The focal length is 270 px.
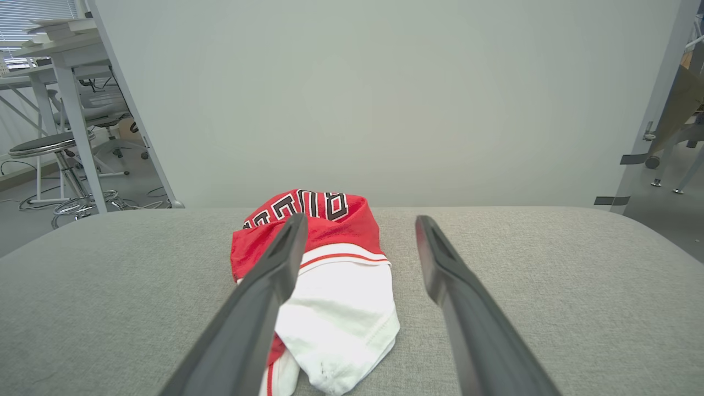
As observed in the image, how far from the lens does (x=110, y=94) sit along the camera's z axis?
1.987 metres

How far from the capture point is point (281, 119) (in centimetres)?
64.7

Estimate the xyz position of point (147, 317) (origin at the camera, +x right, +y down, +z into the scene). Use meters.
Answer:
(-0.214, 0.126, 0.276)

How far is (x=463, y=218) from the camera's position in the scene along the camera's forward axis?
1.358 ft

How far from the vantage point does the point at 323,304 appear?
0.749ft

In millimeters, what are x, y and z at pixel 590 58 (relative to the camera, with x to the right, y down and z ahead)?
(419, -244, 454)

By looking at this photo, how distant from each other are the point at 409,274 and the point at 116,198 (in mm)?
1901

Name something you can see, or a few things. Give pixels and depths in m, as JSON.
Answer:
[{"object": "garment", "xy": [330, 264], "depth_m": 0.251}]

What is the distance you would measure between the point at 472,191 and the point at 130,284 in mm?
636

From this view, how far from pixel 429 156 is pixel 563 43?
11.88 inches

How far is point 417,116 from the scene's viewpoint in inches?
22.46

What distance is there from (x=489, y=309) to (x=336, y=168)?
0.619 meters

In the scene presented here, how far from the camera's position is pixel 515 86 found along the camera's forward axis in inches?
19.76

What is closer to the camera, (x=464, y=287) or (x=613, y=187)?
(x=464, y=287)

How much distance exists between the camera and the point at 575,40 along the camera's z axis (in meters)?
0.448

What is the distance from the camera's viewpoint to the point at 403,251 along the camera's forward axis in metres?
0.340

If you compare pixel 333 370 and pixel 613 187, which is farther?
pixel 613 187

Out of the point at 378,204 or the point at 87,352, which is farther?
the point at 378,204
